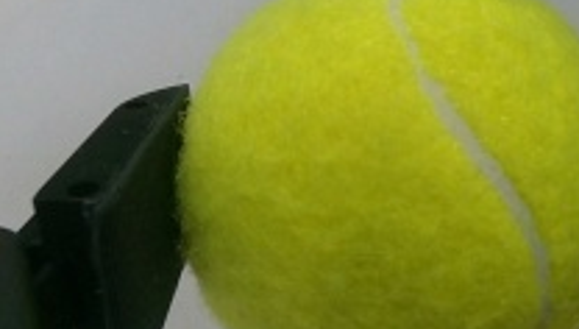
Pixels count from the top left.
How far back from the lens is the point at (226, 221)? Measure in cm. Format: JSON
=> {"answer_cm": 8.7}
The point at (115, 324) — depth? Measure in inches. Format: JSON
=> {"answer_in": 3.2}
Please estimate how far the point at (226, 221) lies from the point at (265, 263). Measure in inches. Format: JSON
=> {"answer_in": 0.3}
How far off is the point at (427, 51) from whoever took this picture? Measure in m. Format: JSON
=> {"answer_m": 0.076}
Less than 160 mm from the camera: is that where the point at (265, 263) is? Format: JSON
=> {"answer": true}
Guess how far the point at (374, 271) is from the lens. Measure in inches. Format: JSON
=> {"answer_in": 3.0}
